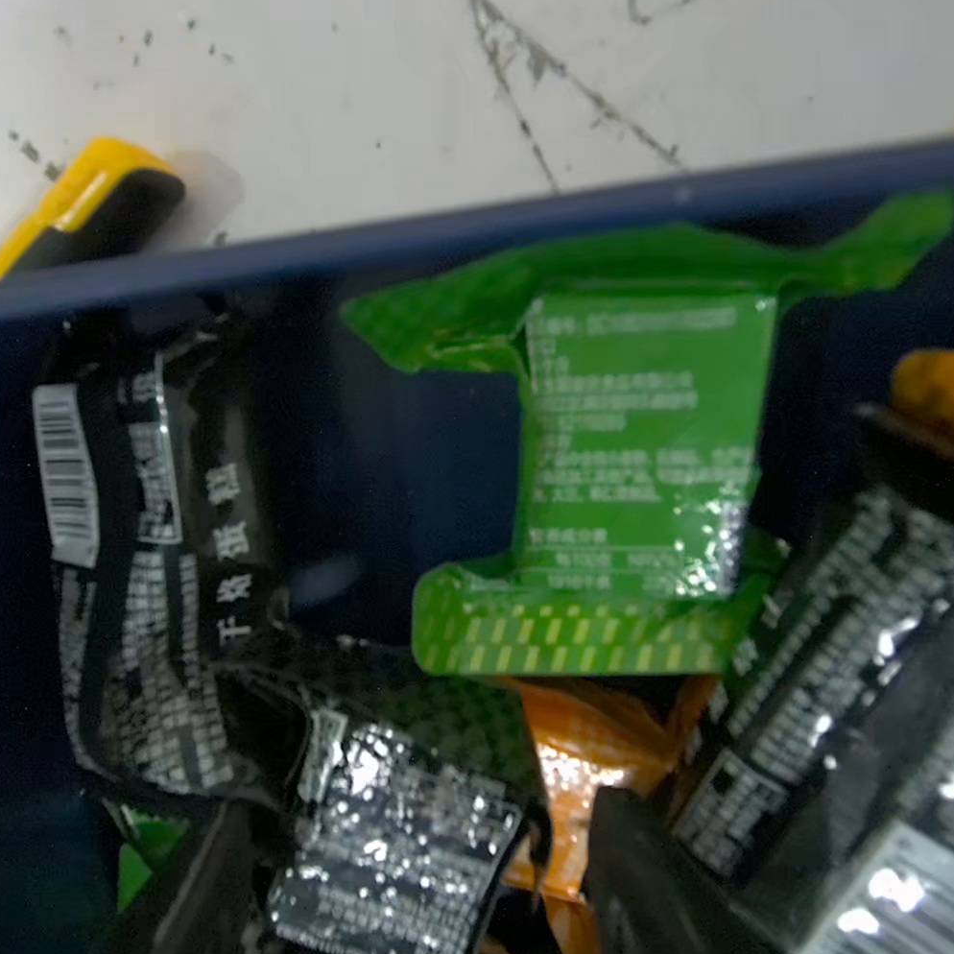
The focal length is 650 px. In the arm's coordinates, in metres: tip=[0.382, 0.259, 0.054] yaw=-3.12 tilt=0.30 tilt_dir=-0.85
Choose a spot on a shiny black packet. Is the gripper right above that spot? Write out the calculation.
Shiny black packet: pixel (390, 855)
Spot straight below the gripper: (417, 832)
Error right in the picture ≈ -0.003 m
Error up in the picture ≈ -0.001 m
Picture right, in the arm's axes = (cos(yaw), sin(yaw)) = (cos(-3.12), sin(-3.12)) = (-1.000, -0.022)
Picture up, in the arm's axes = (-sin(yaw), cos(yaw)) = (0.022, -1.000)
Move = error right × picture right + error up × picture up = -0.003 × (-1.000, -0.022) + (-0.001) × (0.022, -1.000) = (0.003, 0.001) m
New position = tip + move = (0.382, 0.259) + (0.003, 0.001) = (0.385, 0.260) m
Distance to move = √(0.003² + 0.001²) = 0.003 m
Lined up (within 0.02 m)? 0.003 < 0.02, so yes
